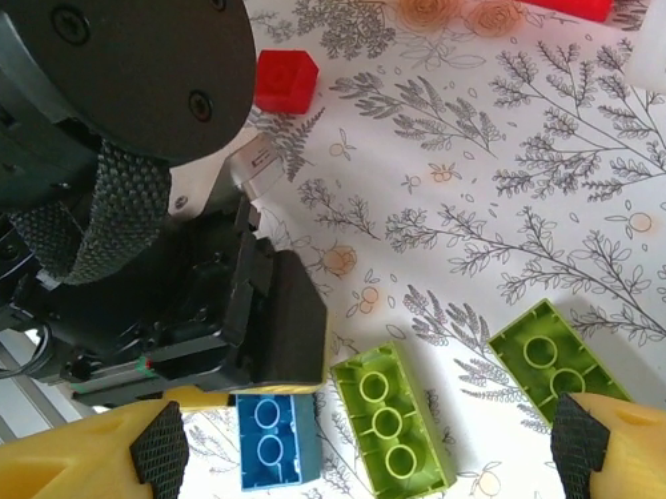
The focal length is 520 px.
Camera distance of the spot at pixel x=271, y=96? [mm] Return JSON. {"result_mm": 297}
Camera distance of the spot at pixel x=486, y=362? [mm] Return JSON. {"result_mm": 235}
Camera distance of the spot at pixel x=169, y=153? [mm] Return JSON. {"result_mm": 95}
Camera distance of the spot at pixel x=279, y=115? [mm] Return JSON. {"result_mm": 320}
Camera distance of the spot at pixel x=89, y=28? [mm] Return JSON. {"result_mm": 83}
